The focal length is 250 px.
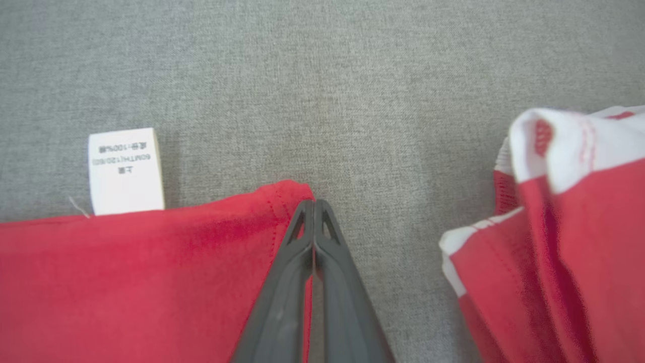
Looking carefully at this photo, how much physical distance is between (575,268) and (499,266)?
0.054ft

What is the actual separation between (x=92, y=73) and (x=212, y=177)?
0.270ft

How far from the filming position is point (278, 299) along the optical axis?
5.9 centimetres

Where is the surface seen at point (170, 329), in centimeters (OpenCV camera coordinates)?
(-6.1, 6.1, 9.8)

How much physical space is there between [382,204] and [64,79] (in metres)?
0.17

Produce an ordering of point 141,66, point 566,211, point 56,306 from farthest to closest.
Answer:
point 141,66 > point 56,306 > point 566,211

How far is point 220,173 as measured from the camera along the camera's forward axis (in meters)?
0.11

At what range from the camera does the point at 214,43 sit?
0.12 meters

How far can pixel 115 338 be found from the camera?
9.6cm

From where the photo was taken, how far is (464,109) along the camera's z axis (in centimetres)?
12.3

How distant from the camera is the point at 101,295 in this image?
99 mm

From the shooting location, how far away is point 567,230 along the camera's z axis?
5.4 centimetres

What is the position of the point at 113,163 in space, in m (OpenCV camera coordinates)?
(-0.087, -0.007, 0.101)

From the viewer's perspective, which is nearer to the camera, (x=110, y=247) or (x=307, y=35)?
(x=110, y=247)

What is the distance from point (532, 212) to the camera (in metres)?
0.06

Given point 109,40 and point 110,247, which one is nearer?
point 110,247

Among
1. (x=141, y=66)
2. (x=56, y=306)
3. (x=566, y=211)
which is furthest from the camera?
(x=141, y=66)

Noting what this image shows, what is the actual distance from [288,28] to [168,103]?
0.231ft

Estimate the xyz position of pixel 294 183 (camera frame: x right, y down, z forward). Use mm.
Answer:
(-12, 2, 109)

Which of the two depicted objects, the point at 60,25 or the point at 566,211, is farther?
the point at 60,25

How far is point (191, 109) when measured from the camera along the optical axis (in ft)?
0.38

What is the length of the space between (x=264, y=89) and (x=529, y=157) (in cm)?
10.5

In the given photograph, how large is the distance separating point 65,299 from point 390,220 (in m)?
0.14
